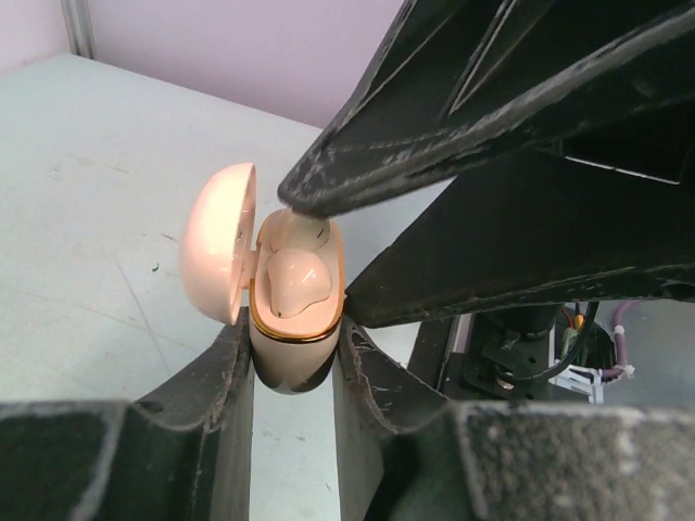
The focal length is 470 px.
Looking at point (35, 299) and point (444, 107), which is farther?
point (35, 299)

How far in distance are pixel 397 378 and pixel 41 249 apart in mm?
452

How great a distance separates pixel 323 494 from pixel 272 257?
25.6cm

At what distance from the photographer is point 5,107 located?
595 millimetres

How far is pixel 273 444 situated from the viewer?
0.33 meters

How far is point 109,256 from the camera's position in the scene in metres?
0.43

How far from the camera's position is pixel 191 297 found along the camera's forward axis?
0.323 ft

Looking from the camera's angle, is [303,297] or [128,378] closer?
[303,297]

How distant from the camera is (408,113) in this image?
0.10m

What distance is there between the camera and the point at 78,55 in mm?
779

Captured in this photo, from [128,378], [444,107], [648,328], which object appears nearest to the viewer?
[444,107]

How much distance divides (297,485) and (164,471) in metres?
0.30

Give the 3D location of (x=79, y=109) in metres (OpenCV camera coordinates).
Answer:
(-0.378, -0.214, 0.625)

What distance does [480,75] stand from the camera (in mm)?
91

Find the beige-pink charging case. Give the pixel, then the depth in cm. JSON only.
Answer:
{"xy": [293, 364], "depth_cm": 10.7}

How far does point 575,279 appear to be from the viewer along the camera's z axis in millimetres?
108

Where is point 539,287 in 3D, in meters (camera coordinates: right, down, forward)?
(0.044, 0.006, 0.111)

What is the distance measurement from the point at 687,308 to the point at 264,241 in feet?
1.85
